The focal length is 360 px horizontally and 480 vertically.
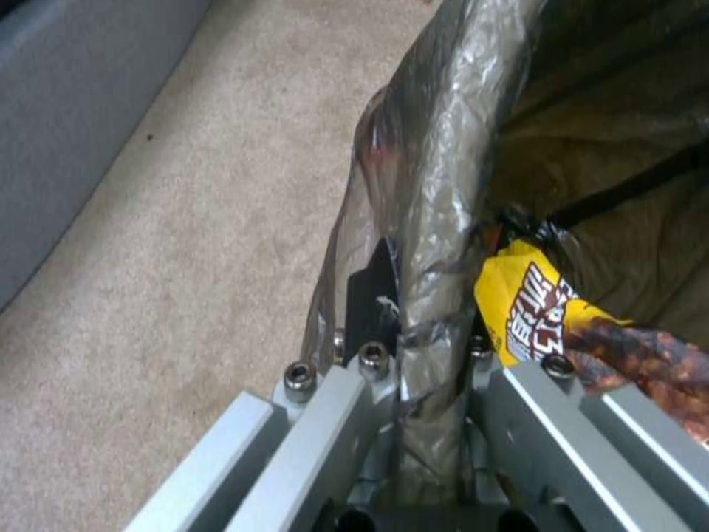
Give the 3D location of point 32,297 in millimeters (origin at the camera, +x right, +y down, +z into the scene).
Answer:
(-430, 27, 478)

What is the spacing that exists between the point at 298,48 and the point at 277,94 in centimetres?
11.8

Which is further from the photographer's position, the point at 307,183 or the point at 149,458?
the point at 307,183

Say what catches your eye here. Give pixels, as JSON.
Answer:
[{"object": "yellow snack wrapper", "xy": [531, 304]}]

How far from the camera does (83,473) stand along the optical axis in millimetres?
383

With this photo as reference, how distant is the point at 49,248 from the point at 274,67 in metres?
0.431

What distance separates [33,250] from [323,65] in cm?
51.1

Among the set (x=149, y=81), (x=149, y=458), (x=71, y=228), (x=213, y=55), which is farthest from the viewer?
(x=213, y=55)

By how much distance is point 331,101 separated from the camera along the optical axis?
25.20 inches

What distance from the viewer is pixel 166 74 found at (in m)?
0.678

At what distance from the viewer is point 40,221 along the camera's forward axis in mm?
481

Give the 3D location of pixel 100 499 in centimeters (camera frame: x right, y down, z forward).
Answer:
(-26.3, 17.8, 37.2)

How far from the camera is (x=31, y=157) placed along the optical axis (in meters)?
0.449

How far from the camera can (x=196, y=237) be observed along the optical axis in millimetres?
515

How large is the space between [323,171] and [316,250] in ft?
0.383

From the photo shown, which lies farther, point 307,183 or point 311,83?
point 311,83

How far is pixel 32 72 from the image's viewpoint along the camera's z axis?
0.429 m

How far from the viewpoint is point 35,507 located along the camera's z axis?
37.2 centimetres
